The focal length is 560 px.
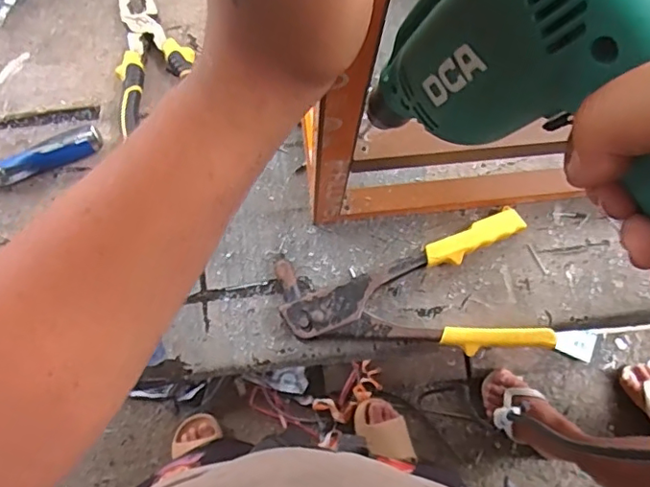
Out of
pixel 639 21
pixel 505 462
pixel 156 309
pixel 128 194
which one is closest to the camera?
pixel 639 21

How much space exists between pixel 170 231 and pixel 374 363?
110.9cm

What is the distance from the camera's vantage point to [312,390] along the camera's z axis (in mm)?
1272

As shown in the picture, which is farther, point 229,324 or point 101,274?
point 229,324

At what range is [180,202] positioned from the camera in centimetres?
20.8

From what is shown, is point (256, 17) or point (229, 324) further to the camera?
point (229, 324)

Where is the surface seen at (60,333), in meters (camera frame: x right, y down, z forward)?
(-0.098, 0.033, 0.209)

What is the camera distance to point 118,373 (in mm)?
237

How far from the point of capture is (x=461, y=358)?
1.29m

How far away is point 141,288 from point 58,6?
20.91 inches

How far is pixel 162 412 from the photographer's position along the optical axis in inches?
49.08

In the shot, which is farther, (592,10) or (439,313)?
(439,313)

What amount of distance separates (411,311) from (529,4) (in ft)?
1.25

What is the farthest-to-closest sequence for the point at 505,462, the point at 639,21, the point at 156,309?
1. the point at 505,462
2. the point at 156,309
3. the point at 639,21

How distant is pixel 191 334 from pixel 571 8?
16.94 inches

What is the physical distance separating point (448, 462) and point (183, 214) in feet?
3.95

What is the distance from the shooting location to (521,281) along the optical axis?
54.5 centimetres

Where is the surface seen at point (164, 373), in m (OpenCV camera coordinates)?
(-0.147, 0.119, 0.514)

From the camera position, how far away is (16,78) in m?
0.59

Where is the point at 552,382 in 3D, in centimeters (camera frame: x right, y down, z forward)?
(53.4, 32.5, 131.6)

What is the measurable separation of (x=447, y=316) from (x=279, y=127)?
367 millimetres

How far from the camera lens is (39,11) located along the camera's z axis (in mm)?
614

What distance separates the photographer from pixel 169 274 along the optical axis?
22.5 centimetres
